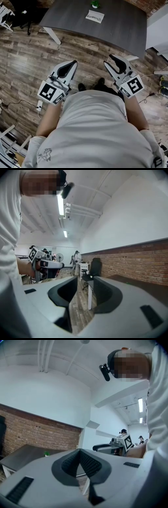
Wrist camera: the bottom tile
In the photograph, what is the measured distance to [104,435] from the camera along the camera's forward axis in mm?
2005

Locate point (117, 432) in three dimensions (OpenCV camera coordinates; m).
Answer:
(2.009, 0.465, 2.652)

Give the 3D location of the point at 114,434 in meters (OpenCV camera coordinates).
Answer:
(1.563, 0.506, 2.349)

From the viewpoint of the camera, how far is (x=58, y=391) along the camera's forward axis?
3.491ft

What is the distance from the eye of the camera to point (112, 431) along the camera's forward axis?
227.1cm

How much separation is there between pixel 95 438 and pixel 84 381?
2201 millimetres

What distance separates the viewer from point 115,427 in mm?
2490

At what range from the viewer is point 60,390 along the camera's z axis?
3.620ft

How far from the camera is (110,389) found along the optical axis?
103.1 cm

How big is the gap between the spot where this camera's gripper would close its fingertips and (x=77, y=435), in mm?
1322

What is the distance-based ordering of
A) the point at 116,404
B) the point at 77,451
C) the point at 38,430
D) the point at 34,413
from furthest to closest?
the point at 116,404
the point at 38,430
the point at 34,413
the point at 77,451

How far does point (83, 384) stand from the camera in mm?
1626

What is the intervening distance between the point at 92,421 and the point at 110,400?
2.391 ft

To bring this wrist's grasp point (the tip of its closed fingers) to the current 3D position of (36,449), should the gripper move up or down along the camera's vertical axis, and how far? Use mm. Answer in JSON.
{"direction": "down", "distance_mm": 447}

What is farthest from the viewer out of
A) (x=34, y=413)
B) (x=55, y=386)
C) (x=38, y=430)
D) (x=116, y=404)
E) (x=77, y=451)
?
(x=116, y=404)

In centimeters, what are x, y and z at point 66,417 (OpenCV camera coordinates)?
(-42.2, -15.4, 111.8)

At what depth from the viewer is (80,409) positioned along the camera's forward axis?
1378 mm

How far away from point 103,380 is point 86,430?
66.98 inches

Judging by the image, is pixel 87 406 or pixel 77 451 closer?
pixel 77 451

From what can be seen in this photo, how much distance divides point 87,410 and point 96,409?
280 mm

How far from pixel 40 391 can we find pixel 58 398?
0.501m

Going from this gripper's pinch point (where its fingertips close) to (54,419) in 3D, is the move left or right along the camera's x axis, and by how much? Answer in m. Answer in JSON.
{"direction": "left", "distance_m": 0.625}

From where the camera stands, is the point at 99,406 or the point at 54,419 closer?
the point at 54,419

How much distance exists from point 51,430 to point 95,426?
45.93 inches

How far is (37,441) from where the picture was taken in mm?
784

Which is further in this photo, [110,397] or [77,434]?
[77,434]

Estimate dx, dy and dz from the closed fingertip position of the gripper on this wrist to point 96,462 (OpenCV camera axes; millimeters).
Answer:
(24, 1, -49)
